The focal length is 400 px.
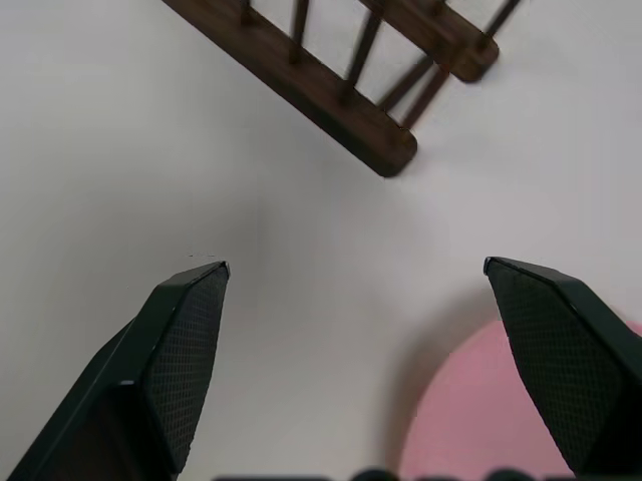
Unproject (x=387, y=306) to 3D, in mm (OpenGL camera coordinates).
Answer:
(38, -35, -213)

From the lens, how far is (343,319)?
0.21 meters

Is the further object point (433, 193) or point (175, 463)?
point (433, 193)

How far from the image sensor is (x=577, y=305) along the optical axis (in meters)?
0.07

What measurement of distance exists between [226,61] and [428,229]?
6.11 inches

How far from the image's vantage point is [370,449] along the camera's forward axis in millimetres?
191

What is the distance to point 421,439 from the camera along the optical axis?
0.20m

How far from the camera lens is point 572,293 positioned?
0.243 feet

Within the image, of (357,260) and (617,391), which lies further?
(357,260)

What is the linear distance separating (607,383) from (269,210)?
0.17 meters

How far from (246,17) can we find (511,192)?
0.622 feet

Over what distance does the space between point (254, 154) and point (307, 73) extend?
0.185ft

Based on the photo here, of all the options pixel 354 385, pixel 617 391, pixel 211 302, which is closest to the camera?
pixel 617 391

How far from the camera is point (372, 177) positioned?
0.755 ft

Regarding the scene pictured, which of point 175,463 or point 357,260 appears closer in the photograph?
point 175,463

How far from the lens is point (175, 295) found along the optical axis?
75 millimetres

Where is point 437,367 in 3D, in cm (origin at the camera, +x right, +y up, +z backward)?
(6.3, -6.6, -20.7)

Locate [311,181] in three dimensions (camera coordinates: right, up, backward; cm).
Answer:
(-0.3, 3.3, -22.4)

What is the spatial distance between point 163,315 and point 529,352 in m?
0.07

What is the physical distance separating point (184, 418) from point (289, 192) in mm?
160

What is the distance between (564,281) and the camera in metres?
0.08

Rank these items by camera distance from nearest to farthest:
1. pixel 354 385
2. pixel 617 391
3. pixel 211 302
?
1. pixel 617 391
2. pixel 211 302
3. pixel 354 385

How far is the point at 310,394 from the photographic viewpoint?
0.637ft
